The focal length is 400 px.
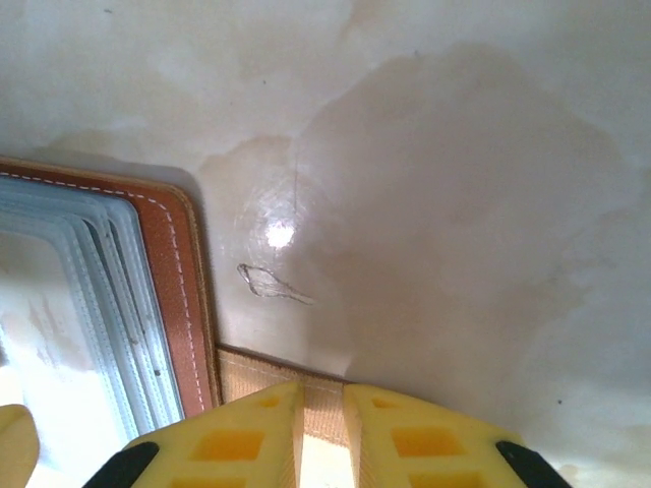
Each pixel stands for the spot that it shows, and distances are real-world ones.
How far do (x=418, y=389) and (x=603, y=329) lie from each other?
1.43 inches

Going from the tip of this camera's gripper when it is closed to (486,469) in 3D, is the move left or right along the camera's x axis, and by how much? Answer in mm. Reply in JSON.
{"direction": "right", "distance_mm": 22}

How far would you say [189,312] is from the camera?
0.282 feet

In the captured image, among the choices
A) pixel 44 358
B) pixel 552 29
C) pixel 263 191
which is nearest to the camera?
pixel 552 29

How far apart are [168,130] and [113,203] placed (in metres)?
0.02

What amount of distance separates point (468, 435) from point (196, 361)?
2.36 inches

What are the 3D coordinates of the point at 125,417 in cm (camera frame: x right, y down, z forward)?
(-5.1, 4.3, 10.2)

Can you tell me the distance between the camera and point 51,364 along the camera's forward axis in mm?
97

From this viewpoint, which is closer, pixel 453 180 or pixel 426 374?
pixel 453 180

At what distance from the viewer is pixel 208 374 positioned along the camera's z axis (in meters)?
0.09

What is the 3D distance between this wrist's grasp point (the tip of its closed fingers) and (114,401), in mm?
53

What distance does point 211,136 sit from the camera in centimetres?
7.0

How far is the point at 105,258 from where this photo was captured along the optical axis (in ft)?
0.26

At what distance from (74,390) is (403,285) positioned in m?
0.09

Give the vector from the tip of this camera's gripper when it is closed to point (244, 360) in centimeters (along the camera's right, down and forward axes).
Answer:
(-2.0, -0.9, 0.1)

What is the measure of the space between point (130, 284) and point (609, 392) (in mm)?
94

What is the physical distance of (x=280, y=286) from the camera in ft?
0.27

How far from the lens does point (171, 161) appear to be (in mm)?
75

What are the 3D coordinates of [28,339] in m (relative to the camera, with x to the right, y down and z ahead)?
(-0.071, 0.022, 0.094)

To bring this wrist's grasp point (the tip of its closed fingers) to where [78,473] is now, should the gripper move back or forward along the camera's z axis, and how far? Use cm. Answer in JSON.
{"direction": "forward", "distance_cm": 3.7}

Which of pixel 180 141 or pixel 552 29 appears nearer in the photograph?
pixel 552 29

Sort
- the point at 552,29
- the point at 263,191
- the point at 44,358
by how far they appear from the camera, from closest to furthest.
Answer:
the point at 552,29, the point at 263,191, the point at 44,358

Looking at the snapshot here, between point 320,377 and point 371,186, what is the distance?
0.05 meters

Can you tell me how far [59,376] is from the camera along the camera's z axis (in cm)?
9.9

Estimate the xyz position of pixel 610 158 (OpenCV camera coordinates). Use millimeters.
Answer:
(39, -12, 54)

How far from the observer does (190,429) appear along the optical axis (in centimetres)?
6.8

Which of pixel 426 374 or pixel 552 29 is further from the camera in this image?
pixel 426 374
